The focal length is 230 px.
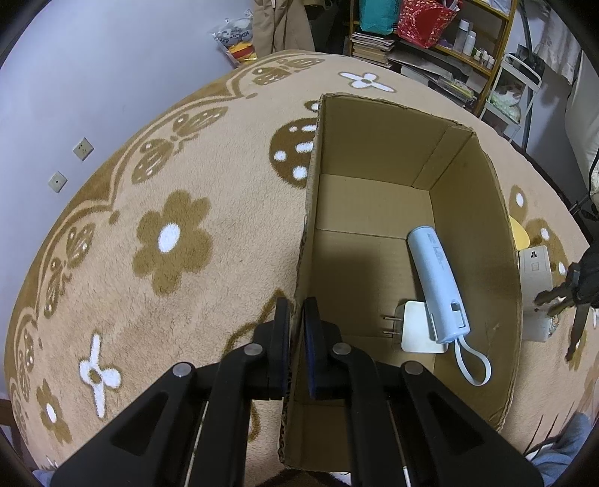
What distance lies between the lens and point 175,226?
24.3 cm

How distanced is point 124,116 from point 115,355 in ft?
3.65

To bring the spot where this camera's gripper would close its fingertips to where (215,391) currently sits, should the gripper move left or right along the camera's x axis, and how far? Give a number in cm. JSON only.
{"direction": "left", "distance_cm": 2.4}

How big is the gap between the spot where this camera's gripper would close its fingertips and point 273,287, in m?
0.08

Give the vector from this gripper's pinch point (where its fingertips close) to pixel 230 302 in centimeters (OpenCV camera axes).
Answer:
(-6.1, 1.9, 7.5)

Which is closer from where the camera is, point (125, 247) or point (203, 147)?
point (125, 247)

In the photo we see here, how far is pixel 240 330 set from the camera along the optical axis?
19.6 centimetres

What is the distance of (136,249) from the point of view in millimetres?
234

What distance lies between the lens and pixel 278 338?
0.285 ft

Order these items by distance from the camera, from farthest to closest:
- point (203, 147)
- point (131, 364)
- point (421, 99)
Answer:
1. point (421, 99)
2. point (203, 147)
3. point (131, 364)

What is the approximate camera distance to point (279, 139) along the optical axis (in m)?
0.28

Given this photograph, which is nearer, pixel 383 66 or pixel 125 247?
pixel 125 247

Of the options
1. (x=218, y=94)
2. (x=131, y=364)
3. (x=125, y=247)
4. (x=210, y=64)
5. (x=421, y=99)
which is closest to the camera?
(x=131, y=364)

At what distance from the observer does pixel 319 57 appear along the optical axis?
426 mm

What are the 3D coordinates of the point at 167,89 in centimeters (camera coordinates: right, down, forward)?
(-63.9, -77.4, 82.6)

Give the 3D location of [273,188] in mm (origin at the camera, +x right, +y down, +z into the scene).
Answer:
(-25, -63, 251)

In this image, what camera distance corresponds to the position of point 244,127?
0.30 meters

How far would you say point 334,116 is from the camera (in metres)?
0.17

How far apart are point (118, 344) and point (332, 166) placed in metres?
0.31

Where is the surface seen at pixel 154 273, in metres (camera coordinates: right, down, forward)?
(-0.157, 0.032, 0.221)

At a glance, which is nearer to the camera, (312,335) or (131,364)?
(312,335)

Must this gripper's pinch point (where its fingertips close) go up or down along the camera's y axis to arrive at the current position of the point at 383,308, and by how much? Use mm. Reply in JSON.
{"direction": "down", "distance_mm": 23}

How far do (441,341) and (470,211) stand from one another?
11.2 centimetres

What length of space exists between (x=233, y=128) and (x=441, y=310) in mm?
341

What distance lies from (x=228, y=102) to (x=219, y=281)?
1.044 feet

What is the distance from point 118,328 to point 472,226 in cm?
37.5

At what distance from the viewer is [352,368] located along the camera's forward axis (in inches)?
2.69
